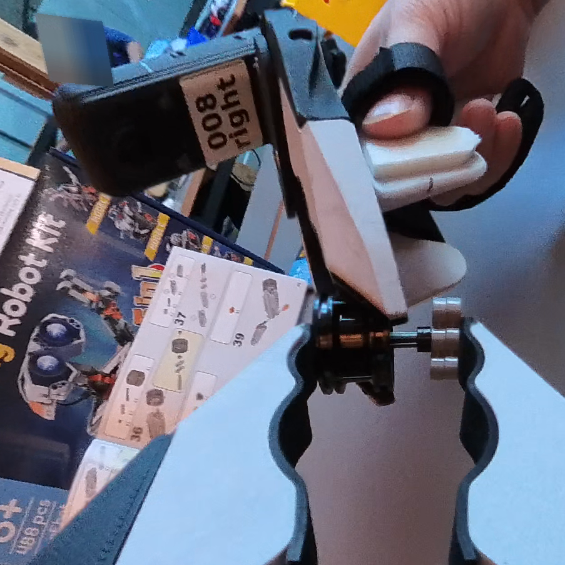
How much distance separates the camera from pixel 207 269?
492mm

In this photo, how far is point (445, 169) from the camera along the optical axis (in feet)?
0.516

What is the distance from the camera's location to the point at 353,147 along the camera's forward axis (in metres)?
0.150

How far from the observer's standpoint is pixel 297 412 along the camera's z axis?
10.1 centimetres

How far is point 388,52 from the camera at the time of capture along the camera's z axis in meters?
0.184

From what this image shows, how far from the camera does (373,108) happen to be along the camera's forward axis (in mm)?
181

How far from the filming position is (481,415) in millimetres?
90

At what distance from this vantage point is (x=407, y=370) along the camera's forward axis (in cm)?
28.9

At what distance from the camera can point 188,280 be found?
19.20 inches
